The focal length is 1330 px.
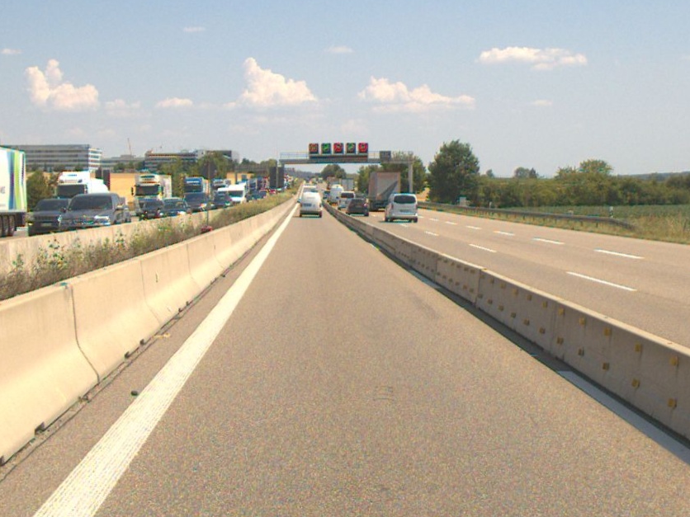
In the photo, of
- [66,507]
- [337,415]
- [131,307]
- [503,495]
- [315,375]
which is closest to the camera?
[66,507]

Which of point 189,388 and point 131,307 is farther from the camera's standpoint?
point 131,307

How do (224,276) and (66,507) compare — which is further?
(224,276)

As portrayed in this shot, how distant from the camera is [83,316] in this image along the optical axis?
11.3 meters

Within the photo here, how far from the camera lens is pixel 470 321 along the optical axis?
1724 centimetres

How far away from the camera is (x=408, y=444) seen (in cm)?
857

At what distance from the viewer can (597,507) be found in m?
6.78

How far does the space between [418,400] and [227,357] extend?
324 cm

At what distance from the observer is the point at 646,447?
8.49 m

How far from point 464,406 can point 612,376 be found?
173 centimetres

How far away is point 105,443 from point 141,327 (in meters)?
5.65

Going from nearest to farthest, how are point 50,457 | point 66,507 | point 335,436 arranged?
point 66,507 → point 50,457 → point 335,436

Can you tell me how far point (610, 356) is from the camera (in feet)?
37.6

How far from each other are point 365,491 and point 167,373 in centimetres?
499

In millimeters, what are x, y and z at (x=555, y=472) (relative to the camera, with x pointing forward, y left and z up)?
(7824, -1223, -1183)

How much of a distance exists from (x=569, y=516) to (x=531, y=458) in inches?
64.3

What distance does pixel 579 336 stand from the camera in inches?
502

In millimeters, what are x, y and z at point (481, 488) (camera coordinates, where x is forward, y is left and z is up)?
(7228, -732, -1180)

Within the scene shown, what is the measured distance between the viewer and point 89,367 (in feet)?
35.3

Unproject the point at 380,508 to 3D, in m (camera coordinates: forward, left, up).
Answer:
(6.75, -0.18, -1.20)

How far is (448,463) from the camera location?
796cm

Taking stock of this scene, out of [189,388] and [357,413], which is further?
[189,388]

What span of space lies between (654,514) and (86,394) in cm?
501
